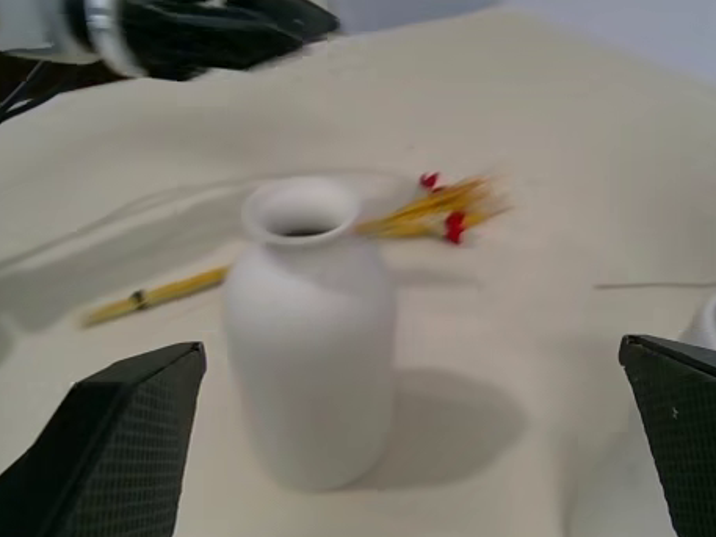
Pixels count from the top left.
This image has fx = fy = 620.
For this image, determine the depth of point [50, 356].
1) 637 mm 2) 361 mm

2

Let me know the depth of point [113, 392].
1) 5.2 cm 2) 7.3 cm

2

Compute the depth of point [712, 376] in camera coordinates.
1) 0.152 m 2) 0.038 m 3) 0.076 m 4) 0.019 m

3

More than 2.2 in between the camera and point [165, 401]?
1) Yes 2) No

1

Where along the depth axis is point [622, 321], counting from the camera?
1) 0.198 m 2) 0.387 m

2

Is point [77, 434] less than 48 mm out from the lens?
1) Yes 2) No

2

